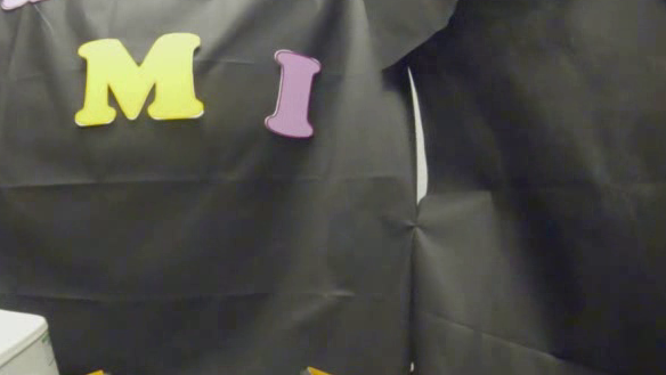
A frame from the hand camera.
**Depth estimate for the spot at pixel 342,146, please.
A. 44 inches
B. 69 inches**
A.

**If you measured straight from the spot at pixel 210,321 to the spot at pixel 79,2 with a ruler, what would you get?
A. 139 inches
B. 53 inches
C. 86 inches
D. 32 inches**
B.

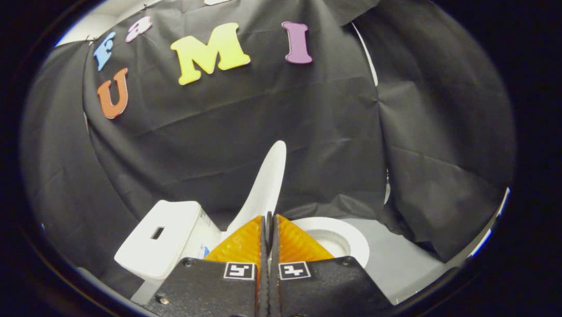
**Depth estimate for the spot at pixel 337,134, please.
A. 22 inches
B. 62 inches
C. 37 inches
D. 13 inches**
C.

**If you measured straight from the spot at pixel 227,136 to the tank at pixel 162,237 with a ruler, what would you get?
A. 38 inches
B. 27 inches
C. 19 inches**
B.

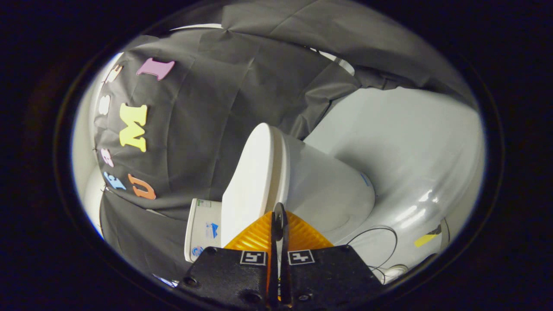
**Depth estimate for the spot at pixel 165,126, please.
A. 26 inches
B. 13 inches**
A.

**If you measured straight from the spot at pixel 177,116 to the tank at pixel 203,226 with a ruler, what would you get?
A. 30 inches
B. 65 inches**
A.

